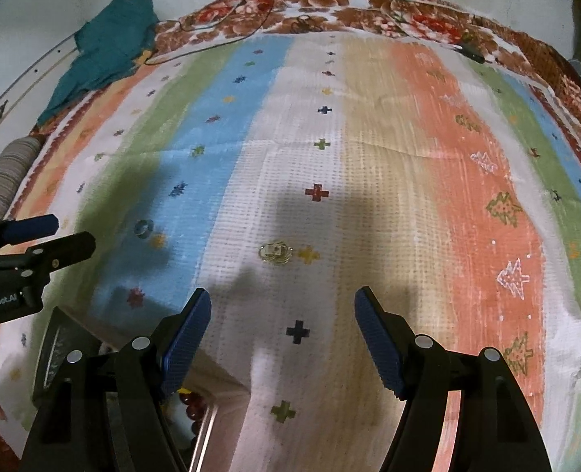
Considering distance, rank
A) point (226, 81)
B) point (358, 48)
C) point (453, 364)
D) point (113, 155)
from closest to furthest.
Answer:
point (453, 364) < point (113, 155) < point (226, 81) < point (358, 48)

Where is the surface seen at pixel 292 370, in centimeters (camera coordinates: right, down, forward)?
(0.2, 8.8, 14.8)

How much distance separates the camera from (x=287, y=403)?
136mm

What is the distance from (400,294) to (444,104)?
279 millimetres

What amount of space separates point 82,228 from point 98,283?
0.094 meters

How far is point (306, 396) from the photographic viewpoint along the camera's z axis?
0.137m

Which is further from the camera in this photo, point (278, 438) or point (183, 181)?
point (183, 181)

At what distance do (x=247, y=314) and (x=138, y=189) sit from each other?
0.197m

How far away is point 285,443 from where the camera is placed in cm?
12.0

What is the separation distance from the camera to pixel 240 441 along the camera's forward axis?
0.124 meters

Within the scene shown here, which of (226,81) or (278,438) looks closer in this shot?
(278,438)

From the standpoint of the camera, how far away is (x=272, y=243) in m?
0.195

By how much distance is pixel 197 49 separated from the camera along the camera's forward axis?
467mm

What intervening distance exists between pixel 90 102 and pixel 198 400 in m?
0.753

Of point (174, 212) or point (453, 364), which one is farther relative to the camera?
point (174, 212)

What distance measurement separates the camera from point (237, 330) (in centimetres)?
16.6

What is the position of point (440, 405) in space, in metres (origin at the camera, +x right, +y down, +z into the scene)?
(0.039, 0.045, 0.046)

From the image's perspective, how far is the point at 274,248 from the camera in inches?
7.58

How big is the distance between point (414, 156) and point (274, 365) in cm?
22.1

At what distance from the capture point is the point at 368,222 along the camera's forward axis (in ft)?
0.631

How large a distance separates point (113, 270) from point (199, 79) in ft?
1.159

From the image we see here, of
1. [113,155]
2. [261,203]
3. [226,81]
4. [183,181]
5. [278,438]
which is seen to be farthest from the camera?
[226,81]

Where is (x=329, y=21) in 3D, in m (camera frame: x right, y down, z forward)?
(0.102, -0.538, 0.458)
